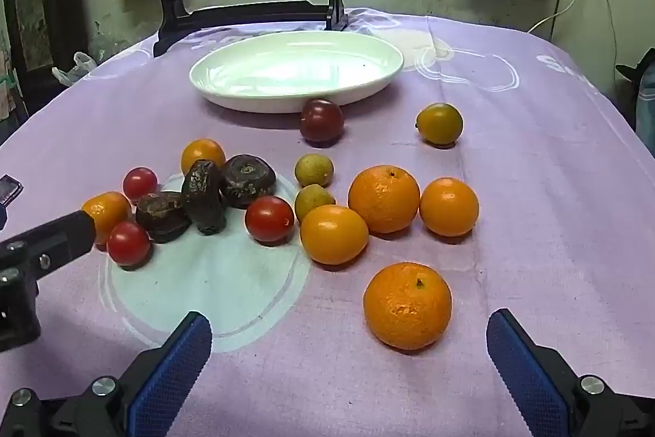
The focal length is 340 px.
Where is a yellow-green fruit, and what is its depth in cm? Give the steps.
Position in the image: (439, 123)
Edges: (426, 106), (454, 142)
Apparent size = sqrt((454 - 426)^2 + (142 - 106)^2) = 46 px
Actual size: about 4.0 cm
Distance from the camera = focal length * actual size / apparent size = 340 * 4.0 / 46 = 29.6 cm
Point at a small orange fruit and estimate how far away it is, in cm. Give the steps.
Position in the image: (405, 298)
Edges: (363, 295), (450, 316)
Apparent size = sqrt((450 - 363)^2 + (316 - 295)^2) = 89 px
Actual size: about 4.3 cm
Distance from the camera = focal length * actual size / apparent size = 340 * 4.3 / 89 = 16.4 cm
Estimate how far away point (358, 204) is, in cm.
21.1
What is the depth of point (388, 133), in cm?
31.0
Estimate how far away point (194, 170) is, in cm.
20.4
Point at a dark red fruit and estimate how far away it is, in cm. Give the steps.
Position in the image: (322, 118)
Edges: (322, 99), (322, 143)
Apparent size = 143 - 99 = 44 px
Actual size: about 3.8 cm
Distance from the camera = focal length * actual size / apparent size = 340 * 3.8 / 44 = 29.4 cm
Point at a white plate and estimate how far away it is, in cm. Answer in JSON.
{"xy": [270, 73], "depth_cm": 40.7}
